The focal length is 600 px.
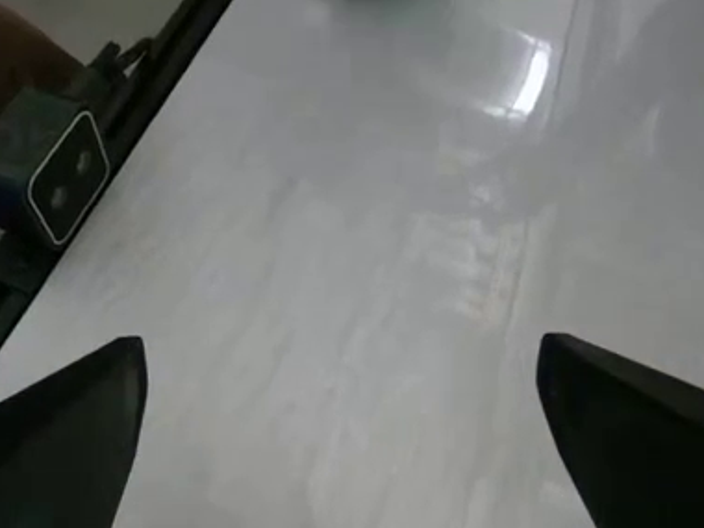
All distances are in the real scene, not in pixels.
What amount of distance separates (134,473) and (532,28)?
1.042ft

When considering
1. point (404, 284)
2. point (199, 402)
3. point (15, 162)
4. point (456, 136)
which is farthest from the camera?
point (456, 136)

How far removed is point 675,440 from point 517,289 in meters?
0.206

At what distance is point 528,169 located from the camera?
315mm

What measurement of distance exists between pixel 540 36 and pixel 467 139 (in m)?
0.095

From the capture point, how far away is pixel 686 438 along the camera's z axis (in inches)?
3.07

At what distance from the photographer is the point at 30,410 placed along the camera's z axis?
2.78 inches

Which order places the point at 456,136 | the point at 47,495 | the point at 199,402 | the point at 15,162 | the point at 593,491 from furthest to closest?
the point at 456,136, the point at 199,402, the point at 15,162, the point at 593,491, the point at 47,495

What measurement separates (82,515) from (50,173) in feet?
0.534

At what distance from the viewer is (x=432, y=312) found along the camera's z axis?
26.8 centimetres

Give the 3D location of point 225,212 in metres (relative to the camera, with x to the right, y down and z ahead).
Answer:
(-0.057, -0.023, 0.266)

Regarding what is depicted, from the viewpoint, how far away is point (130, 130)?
27.3cm

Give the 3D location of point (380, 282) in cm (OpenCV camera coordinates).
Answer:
(1.2, 0.8, 26.9)

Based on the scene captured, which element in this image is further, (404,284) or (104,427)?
(404,284)

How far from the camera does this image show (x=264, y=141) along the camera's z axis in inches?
11.27

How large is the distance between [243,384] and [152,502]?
0.055 metres

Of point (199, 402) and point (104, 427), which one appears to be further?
point (199, 402)

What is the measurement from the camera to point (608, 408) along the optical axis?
0.302 ft

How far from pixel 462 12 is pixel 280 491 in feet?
0.916

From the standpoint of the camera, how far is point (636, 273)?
0.302 m

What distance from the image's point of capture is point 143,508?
208 mm

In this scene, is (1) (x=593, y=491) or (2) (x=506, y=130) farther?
(2) (x=506, y=130)

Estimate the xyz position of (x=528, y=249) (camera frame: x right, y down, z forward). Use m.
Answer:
(0.082, -0.007, 0.294)
